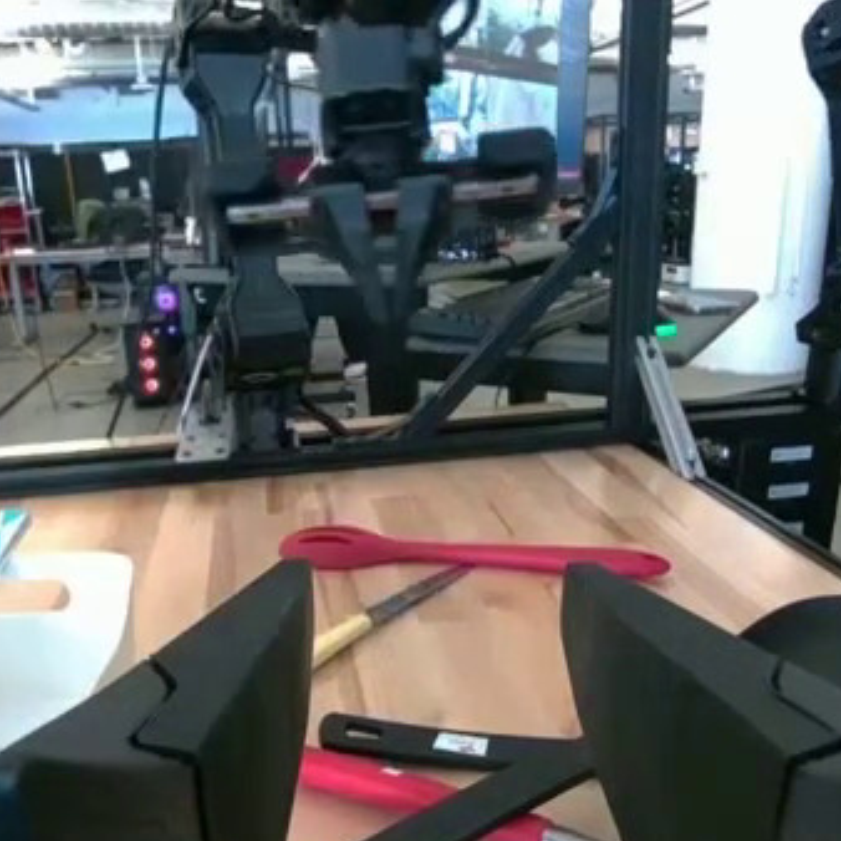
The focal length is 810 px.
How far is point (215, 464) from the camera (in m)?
0.579
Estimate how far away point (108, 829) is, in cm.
4.4
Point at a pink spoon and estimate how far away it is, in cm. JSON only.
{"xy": [334, 546], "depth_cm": 45.4}
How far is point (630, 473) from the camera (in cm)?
54.0
